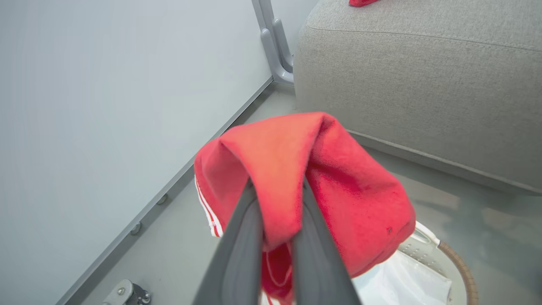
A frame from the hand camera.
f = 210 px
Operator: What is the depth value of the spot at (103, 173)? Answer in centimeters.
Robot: 42.8 cm
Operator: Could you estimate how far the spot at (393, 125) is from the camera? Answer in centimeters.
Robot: 39.1 cm
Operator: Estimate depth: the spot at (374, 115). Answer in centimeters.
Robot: 39.9 cm
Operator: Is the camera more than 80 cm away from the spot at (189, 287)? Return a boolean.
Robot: False
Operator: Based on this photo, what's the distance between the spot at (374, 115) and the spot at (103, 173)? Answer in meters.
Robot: 0.574 m
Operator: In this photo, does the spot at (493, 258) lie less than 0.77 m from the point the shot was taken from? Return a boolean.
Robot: True
